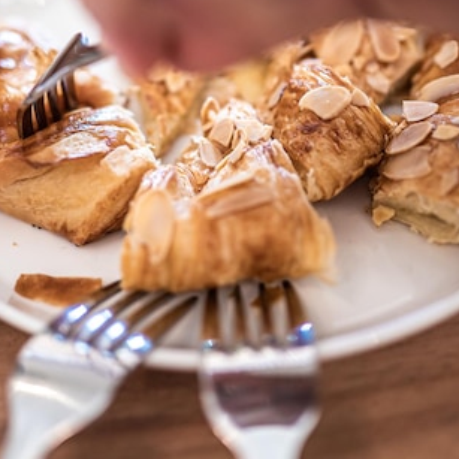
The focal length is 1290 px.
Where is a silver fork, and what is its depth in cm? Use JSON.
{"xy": [56, 87], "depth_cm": 41.3}
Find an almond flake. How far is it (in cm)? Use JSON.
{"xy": [238, 201], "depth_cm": 36.0}
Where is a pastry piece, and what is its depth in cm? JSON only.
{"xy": [41, 163], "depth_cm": 39.4}
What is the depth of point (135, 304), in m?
0.357
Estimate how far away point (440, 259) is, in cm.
36.8
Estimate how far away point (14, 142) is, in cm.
40.9
